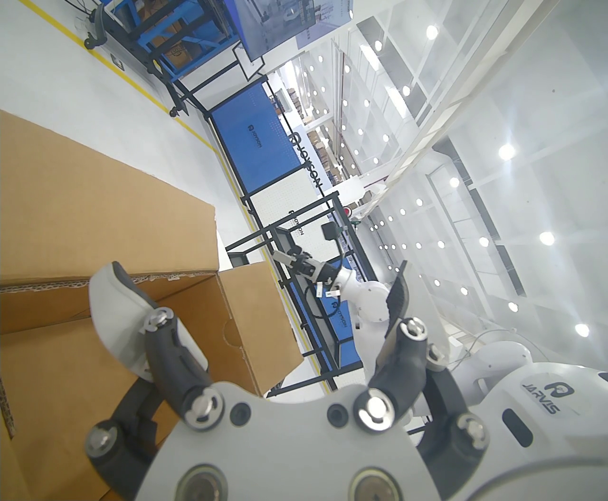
In this image, the depth of the spot at pixel (507, 464) is roughly 27 centimeters.
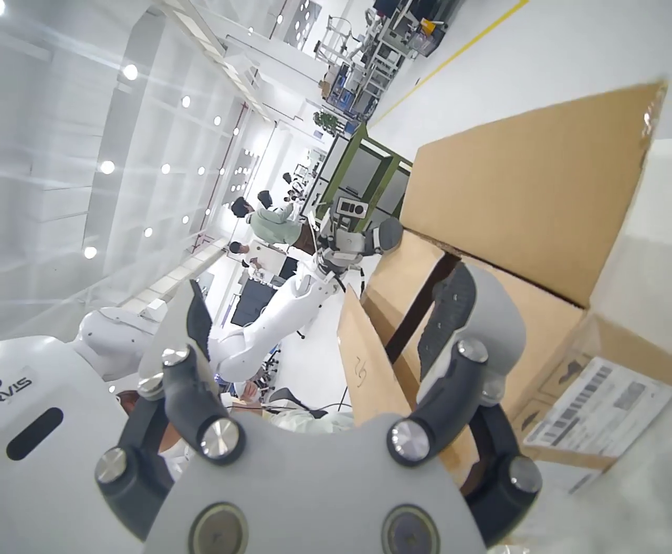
In this image, the depth of the spot at pixel (118, 28) is roughly 301 centimeters.
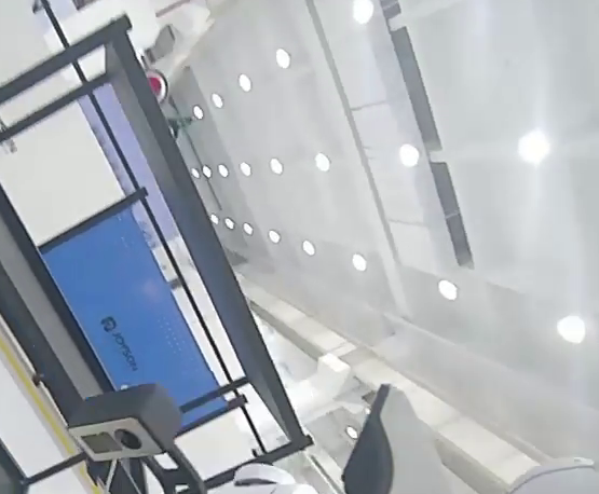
In this image, the depth of the spot at pixel (396, 353) is roughly 644 centimeters.
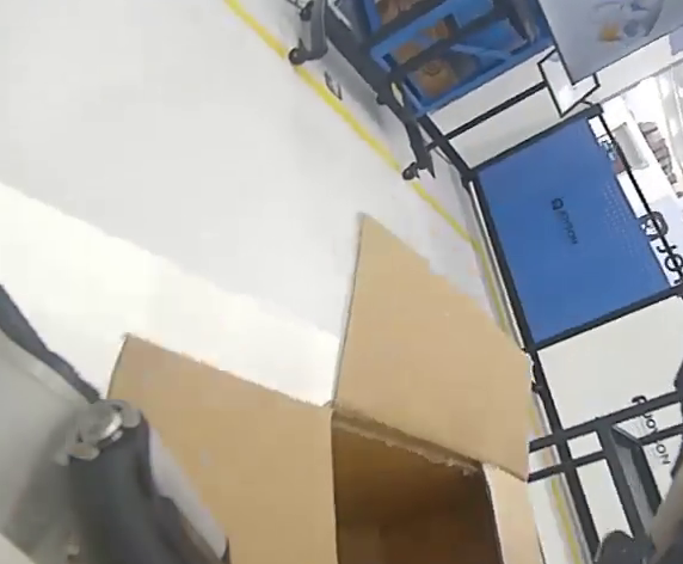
In this image, the depth of the spot at pixel (479, 410) is roughly 44 centimeters.
